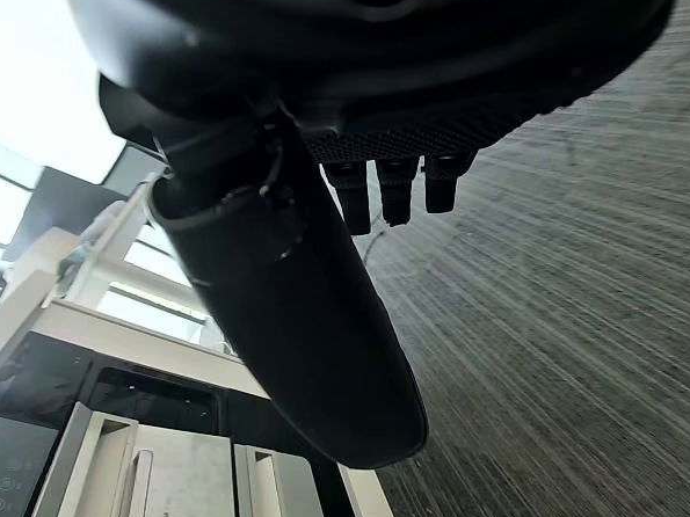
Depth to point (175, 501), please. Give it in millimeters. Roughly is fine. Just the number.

458

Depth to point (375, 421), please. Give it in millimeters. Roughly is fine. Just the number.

86

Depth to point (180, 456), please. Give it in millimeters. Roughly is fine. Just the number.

519

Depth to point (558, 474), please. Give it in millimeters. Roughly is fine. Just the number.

530

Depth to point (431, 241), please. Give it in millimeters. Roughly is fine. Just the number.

1061

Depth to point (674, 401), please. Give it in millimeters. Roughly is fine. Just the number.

467

